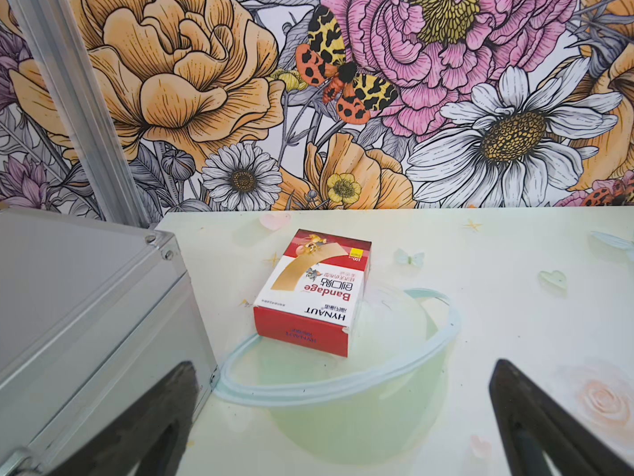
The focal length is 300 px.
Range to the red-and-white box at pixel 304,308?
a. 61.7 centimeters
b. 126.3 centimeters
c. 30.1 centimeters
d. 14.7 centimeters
c.
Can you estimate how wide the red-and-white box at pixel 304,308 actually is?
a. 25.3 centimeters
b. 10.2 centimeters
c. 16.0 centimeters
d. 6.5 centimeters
b.
